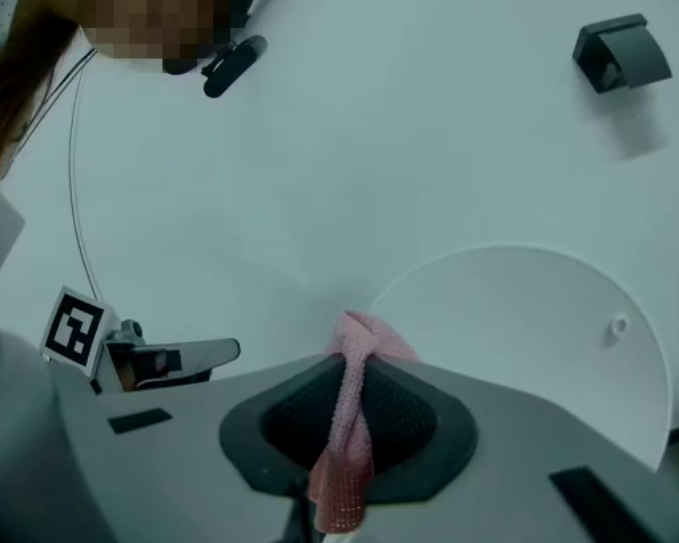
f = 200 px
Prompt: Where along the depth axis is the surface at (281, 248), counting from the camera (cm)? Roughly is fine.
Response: 39 cm

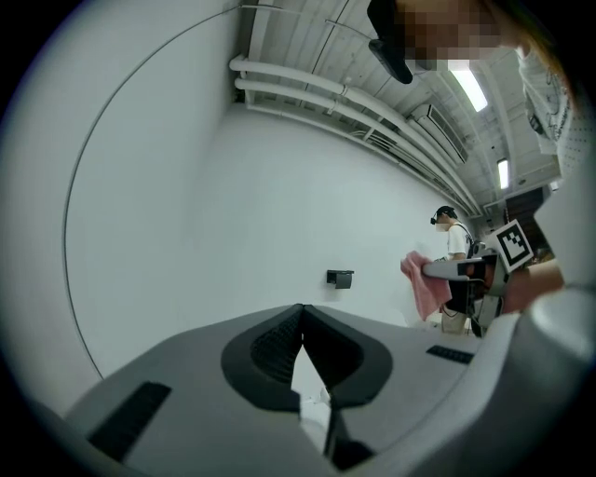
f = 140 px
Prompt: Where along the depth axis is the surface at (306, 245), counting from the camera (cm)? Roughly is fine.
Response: 103 cm

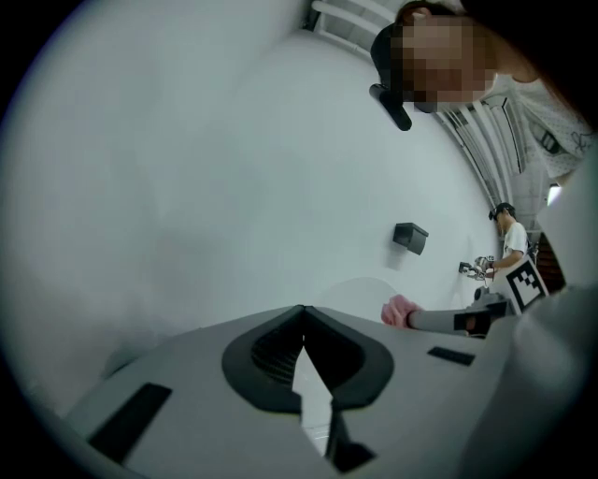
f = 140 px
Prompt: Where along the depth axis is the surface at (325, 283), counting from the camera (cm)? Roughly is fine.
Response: 59 cm

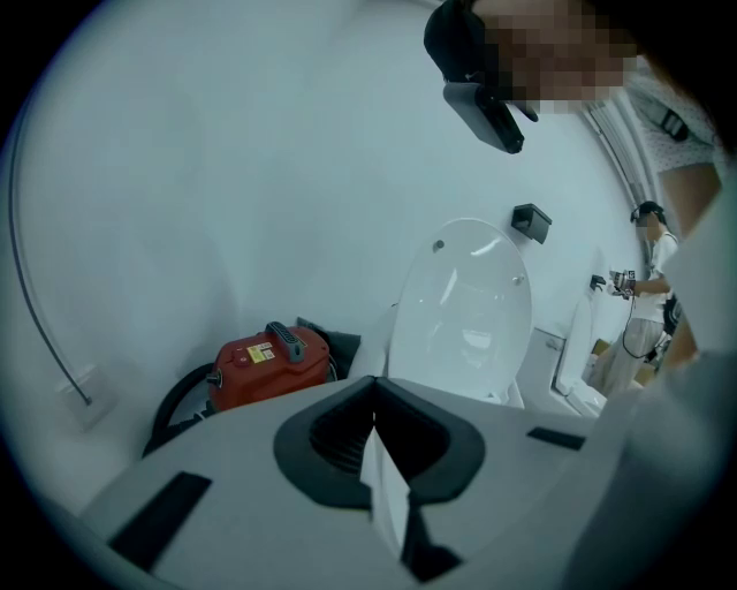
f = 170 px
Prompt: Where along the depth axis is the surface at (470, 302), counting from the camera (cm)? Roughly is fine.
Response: 33 cm

